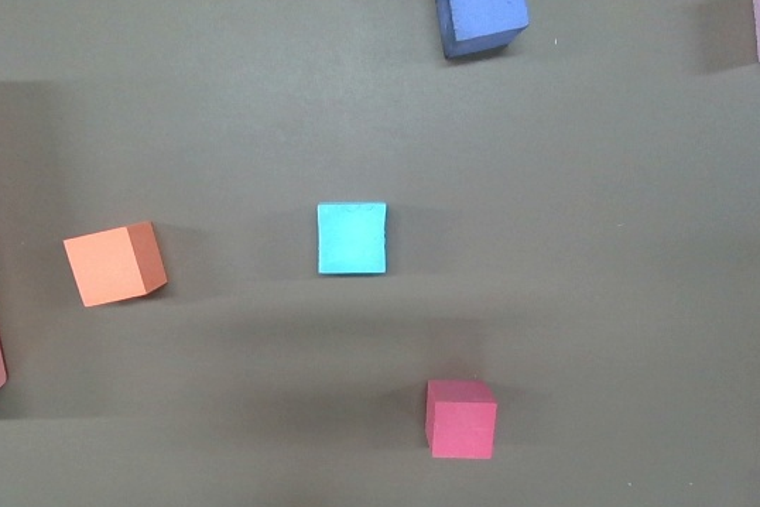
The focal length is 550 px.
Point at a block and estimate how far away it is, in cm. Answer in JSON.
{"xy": [116, 263], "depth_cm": 48.0}
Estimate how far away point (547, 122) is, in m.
0.504
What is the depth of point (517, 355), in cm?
56.3
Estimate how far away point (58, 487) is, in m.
0.608
